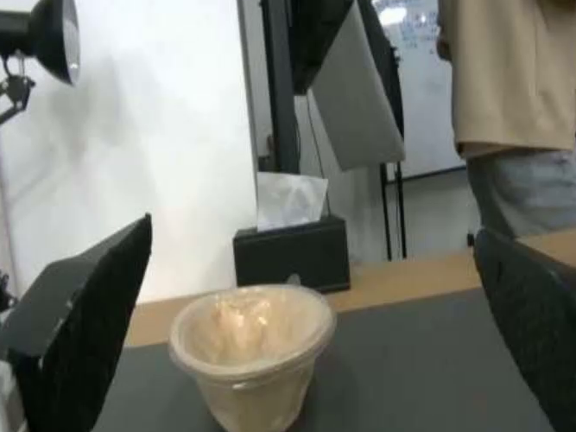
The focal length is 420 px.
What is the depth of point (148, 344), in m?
0.63
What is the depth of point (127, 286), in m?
0.11
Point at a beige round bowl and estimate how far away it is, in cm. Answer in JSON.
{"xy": [250, 343], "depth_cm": 46.2}
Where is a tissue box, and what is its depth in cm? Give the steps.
Pixel: (310, 252)
Endpoints: (235, 264), (347, 252)
Apparent size = √((347 - 235)² + (264 - 252)²) = 113 px
Actual size ≈ 19.7 cm
Depth = focal length · actual size / apparent size = 420 · 19.7 / 113 = 73.2 cm
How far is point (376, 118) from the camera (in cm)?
194.8
